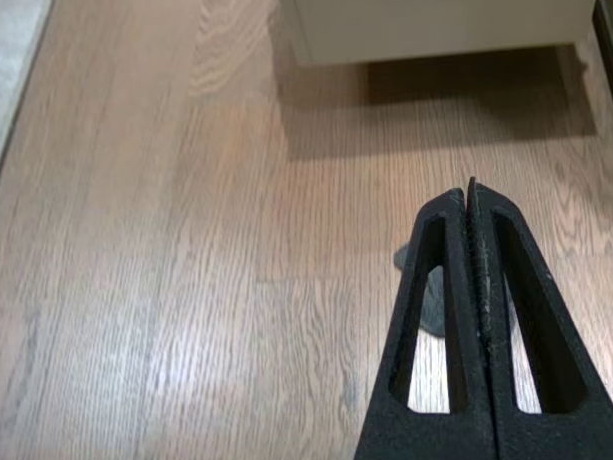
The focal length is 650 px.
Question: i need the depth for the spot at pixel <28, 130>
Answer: Approx. 1.038 meters

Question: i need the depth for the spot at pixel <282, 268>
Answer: Approx. 0.834 meters

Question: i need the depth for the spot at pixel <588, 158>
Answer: Approx. 0.818 meters

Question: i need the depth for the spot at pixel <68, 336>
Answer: Approx. 0.853 meters

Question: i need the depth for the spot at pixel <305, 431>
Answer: Approx. 0.727 meters

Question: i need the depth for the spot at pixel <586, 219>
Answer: Approx. 0.773 meters

